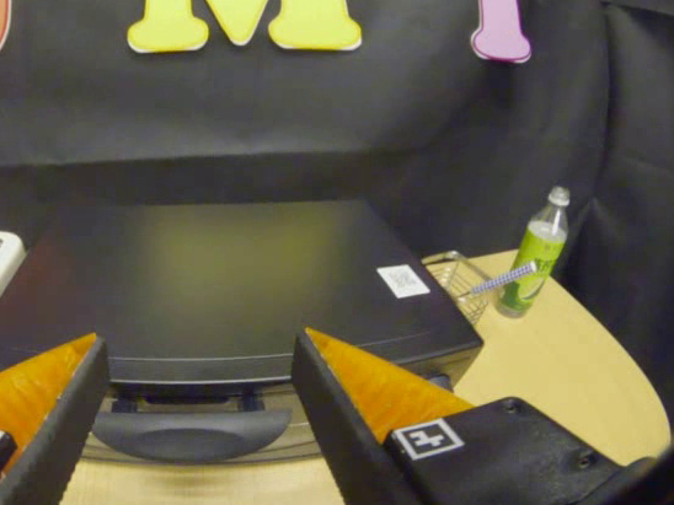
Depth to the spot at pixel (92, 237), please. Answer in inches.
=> 11.5
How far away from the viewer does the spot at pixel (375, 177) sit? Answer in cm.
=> 64.2
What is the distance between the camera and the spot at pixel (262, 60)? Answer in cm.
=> 49.2
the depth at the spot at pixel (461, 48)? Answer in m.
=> 0.586
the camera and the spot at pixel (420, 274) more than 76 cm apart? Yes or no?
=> no
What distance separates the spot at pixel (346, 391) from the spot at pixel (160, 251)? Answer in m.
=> 0.232
